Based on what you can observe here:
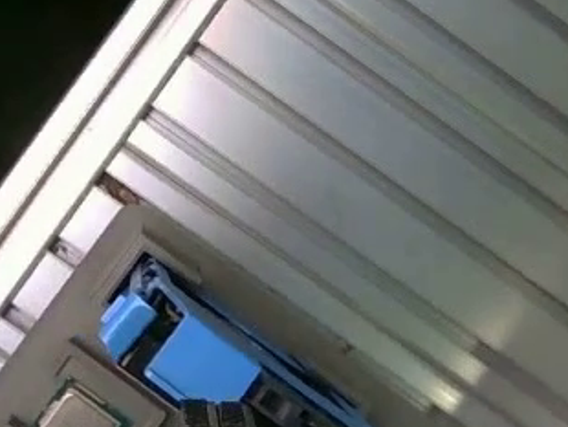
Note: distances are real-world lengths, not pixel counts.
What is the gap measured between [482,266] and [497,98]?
86mm

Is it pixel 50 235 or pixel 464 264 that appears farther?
pixel 464 264

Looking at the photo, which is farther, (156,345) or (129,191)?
(129,191)

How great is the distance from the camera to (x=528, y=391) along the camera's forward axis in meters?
0.396

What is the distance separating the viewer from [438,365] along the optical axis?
0.387 m

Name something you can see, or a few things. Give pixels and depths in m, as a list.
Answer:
- grey fixture plate [65,321]: 0.343 m
- disk [184,360]: 0.203 m

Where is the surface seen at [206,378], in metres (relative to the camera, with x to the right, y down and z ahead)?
(-0.022, 0.046, 0.204)

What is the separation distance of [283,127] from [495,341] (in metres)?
0.153

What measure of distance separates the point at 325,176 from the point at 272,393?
0.577 feet

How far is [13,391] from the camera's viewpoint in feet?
1.105

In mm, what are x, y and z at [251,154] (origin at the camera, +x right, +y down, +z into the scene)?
(-16, -30, 364)

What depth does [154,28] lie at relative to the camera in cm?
35.2

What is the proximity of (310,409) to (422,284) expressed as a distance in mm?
176

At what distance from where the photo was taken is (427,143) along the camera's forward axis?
0.381m

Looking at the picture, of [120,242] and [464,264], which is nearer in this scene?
[120,242]

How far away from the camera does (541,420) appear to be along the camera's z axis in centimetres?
39.8

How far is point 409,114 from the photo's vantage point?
37.9 centimetres

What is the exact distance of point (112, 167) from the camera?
351 mm
